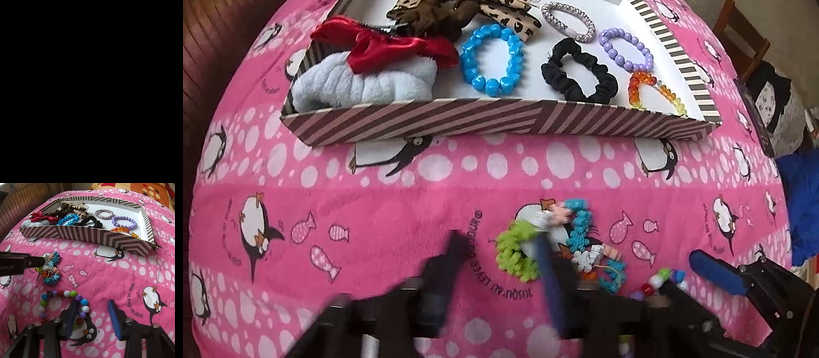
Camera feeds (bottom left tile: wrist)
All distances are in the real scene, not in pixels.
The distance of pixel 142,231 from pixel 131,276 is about 13.4 centimeters.
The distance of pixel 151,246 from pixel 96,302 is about 12.5 centimeters.
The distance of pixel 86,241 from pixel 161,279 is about 15.7 centimeters.
